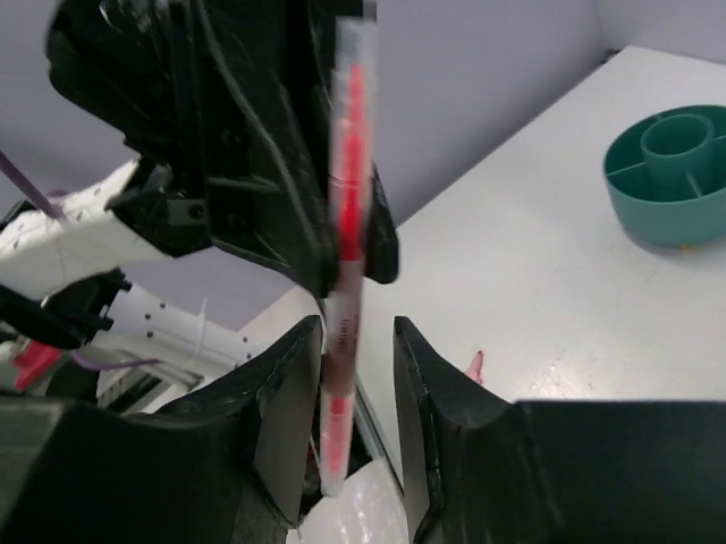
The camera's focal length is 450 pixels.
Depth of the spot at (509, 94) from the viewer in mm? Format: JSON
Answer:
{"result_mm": 803}
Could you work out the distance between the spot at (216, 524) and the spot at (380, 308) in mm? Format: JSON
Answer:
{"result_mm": 664}
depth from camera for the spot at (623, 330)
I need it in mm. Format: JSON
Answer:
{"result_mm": 497}
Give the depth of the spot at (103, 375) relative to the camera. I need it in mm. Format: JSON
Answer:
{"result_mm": 1069}
